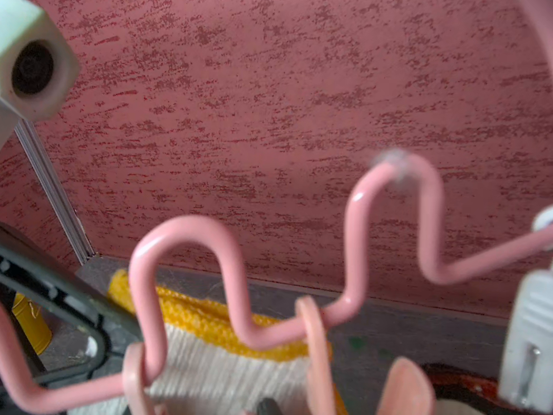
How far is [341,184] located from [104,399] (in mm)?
516

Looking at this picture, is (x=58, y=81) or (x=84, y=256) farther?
(x=84, y=256)

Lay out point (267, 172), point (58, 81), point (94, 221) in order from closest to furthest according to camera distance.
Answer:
point (58, 81)
point (267, 172)
point (94, 221)

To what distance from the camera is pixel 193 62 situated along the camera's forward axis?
0.553m

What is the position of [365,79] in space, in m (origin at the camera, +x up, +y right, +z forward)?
(0.151, 0.106, 0.491)

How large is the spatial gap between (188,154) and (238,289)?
0.604 metres

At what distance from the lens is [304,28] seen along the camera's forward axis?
1.578 ft

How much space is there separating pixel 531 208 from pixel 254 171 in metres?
0.365

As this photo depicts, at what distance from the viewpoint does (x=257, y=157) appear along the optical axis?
601mm

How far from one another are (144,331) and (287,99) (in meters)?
0.492

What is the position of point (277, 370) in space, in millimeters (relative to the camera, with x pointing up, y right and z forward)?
(-40, -1, 95)

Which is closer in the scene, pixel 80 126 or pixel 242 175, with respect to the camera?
pixel 242 175

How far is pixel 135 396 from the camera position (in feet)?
0.243

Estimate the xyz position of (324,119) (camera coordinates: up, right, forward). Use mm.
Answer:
(116, 62, 533)

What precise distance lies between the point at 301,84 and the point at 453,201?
9.91 inches

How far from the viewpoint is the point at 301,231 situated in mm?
648

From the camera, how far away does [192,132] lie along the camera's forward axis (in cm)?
62.0

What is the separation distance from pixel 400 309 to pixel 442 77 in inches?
12.99

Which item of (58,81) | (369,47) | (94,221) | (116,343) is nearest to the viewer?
(116,343)

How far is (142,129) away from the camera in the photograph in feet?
2.154

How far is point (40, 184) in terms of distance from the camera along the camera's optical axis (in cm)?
82.3

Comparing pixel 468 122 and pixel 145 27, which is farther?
pixel 145 27

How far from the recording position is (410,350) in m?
0.551
